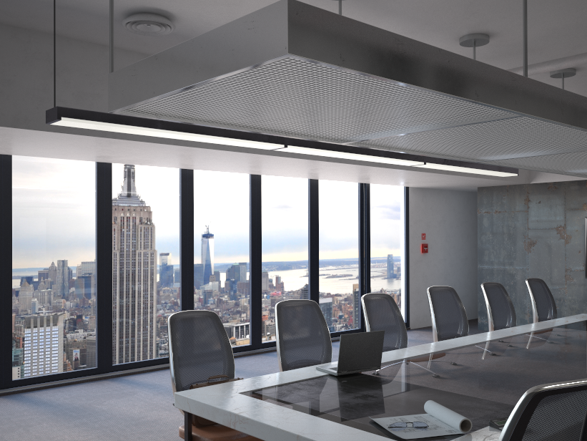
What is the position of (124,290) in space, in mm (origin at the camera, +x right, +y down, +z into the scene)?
(-2072, 854, 7778)

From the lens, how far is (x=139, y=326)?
7907 millimetres

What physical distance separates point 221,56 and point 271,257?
6.96 metres

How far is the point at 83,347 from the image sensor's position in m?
7.42

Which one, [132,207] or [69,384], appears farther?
[132,207]

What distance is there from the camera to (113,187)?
772cm

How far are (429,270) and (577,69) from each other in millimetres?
5856

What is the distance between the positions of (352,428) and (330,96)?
1.57 meters

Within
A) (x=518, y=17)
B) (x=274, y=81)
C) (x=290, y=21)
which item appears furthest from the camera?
(x=518, y=17)

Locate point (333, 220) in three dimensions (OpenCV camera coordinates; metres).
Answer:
(0.65, 0.00, 10.21)

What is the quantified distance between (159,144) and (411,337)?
603 cm

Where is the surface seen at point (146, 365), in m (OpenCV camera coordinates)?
(-1.84, 1.81, 7.93)

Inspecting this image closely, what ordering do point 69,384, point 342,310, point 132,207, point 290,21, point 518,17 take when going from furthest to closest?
point 342,310
point 132,207
point 69,384
point 518,17
point 290,21

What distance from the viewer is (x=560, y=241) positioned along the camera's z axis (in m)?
10.1

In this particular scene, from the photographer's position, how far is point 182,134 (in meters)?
4.88

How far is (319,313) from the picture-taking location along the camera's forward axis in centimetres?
508

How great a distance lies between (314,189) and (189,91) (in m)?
7.13

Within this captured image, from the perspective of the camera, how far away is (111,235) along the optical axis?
302 inches

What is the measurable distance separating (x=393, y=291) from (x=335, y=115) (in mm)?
8040

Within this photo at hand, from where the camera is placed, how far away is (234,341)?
8856 mm

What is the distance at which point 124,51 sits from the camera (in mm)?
5733

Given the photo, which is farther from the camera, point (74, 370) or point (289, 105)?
point (74, 370)

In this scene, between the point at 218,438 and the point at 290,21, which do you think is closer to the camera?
the point at 290,21
